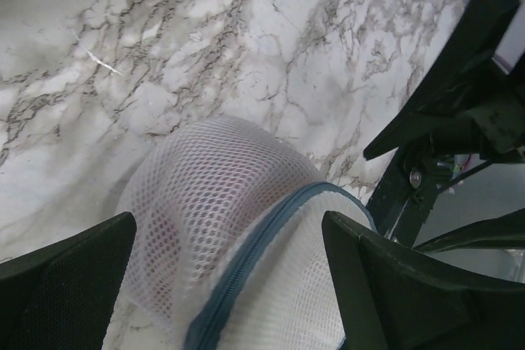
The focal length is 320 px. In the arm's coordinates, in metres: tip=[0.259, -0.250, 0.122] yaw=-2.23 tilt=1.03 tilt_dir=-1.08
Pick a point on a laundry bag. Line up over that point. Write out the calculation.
Laundry bag: at (228, 198)
Going straight down, the gripper lands at: (214, 216)
Offset right in the image ≈ 0.008 m
Offset up in the image ≈ 0.009 m
Image right, in the arm's axes = (cos(yaw), sin(yaw)) = (cos(-2.23), sin(-2.23)) = (-0.612, -0.790)
Image up, in the arm's axes = (-sin(yaw), cos(yaw)) = (0.790, -0.612)
Move = offset right × image right + offset up × image up = 0.008 × (-0.612, -0.790) + 0.009 × (0.790, -0.612) = (0.002, -0.012) m
New position = tip + move = (0.259, -0.250) + (0.002, -0.012) = (0.261, -0.262) m
Length of the move = √(0.002² + (-0.012)²) = 0.012 m
Lined up before the move (within 0.02 m)? 0.012 < 0.02, so yes
